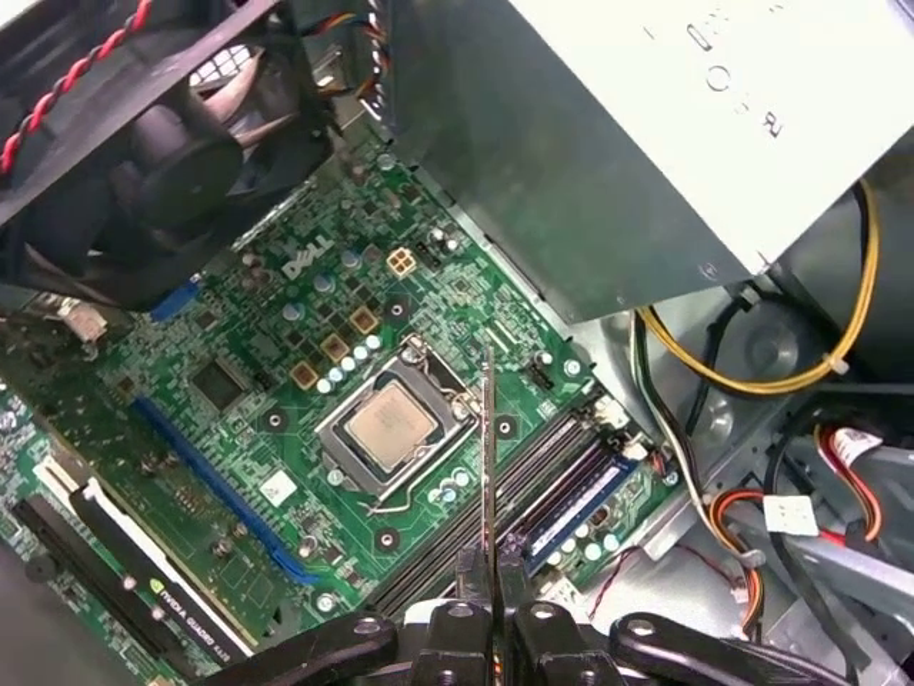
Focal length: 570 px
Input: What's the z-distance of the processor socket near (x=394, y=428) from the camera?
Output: ~25.7 cm
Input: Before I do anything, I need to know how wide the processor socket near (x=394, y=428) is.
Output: ~6.6 cm
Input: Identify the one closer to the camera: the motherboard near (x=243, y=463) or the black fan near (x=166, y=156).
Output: The black fan
